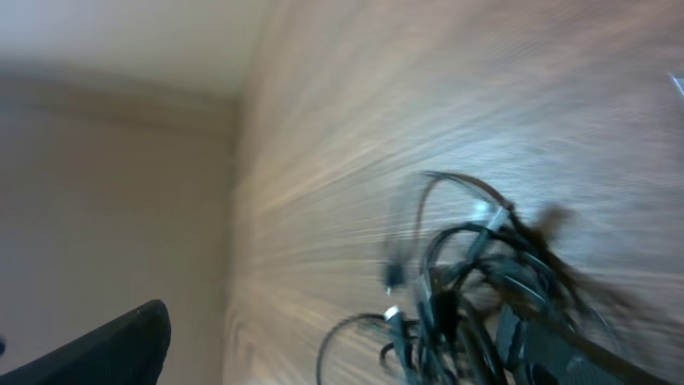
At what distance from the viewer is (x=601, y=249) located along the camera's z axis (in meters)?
0.130

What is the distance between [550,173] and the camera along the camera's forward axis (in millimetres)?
150

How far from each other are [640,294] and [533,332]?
0.225 ft

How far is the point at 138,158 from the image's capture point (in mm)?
881

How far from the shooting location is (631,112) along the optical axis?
0.125 metres

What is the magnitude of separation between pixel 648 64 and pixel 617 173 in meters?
0.039

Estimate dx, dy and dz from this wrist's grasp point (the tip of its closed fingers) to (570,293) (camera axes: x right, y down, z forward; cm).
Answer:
(9.4, 0.6, 4.4)

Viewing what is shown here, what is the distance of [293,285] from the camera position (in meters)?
0.436

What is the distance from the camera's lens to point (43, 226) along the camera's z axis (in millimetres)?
779

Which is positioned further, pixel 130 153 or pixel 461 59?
pixel 130 153

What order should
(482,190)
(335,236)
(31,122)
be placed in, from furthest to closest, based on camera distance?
(31,122)
(335,236)
(482,190)

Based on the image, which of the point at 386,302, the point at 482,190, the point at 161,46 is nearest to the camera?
the point at 482,190

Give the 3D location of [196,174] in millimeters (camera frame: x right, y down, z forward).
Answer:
(-382, -45, 928)

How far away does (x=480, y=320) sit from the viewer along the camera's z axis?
0.171 meters

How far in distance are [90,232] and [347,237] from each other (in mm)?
775

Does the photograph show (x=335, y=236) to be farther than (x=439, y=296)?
Yes

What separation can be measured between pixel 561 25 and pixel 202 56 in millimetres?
796

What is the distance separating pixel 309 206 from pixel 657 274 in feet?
1.064

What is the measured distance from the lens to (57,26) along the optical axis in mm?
683

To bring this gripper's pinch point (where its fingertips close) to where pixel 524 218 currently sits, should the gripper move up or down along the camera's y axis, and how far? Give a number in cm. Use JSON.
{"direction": "up", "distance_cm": 2.2}

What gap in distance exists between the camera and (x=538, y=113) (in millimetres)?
157

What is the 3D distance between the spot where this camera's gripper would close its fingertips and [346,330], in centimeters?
22.6

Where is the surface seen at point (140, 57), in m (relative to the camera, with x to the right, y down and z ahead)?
(-0.452, -0.306, 0.784)

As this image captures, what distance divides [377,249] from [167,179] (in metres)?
0.794

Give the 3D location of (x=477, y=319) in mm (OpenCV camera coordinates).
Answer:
(68, 63, 170)

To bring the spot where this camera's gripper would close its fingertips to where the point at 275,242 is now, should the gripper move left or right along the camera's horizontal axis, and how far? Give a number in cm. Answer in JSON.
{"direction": "left", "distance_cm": 9.6}

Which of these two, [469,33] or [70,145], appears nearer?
[469,33]
